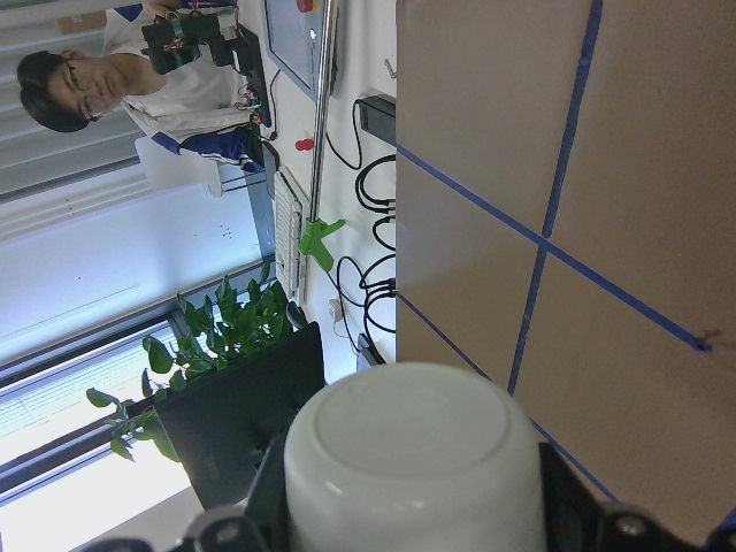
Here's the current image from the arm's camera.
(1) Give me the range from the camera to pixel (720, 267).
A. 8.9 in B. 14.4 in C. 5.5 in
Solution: B
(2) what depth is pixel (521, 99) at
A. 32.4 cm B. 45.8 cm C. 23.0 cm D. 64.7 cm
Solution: B
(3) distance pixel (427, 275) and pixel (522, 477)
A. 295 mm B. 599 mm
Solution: B
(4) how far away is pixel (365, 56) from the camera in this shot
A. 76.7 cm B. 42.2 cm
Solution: A
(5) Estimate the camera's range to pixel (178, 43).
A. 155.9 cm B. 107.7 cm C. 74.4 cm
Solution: B
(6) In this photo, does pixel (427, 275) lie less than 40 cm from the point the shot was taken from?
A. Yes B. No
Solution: B
